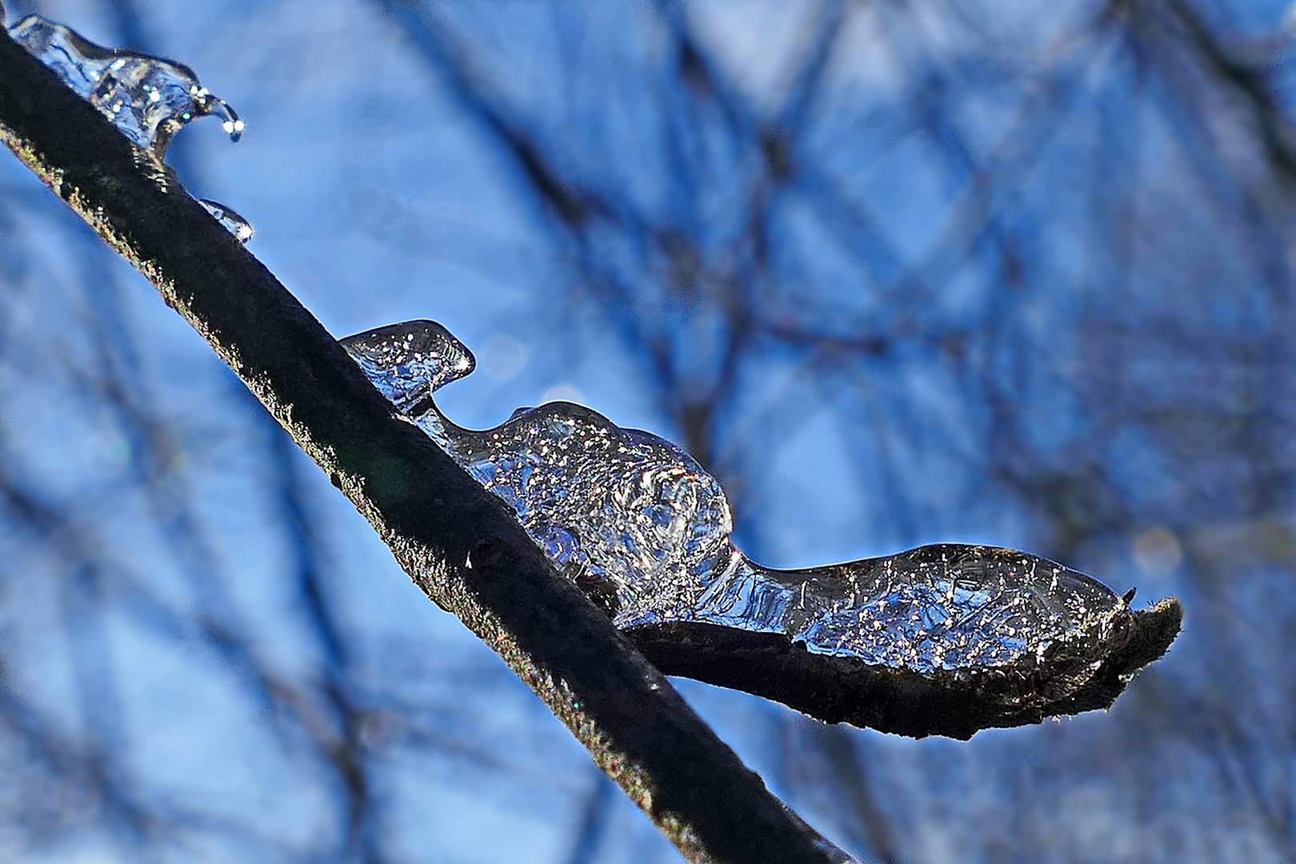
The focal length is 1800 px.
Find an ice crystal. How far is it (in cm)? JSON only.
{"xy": [692, 548], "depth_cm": 15.8}
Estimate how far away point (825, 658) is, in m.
0.140
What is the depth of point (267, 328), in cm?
13.5
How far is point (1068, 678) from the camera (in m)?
0.134
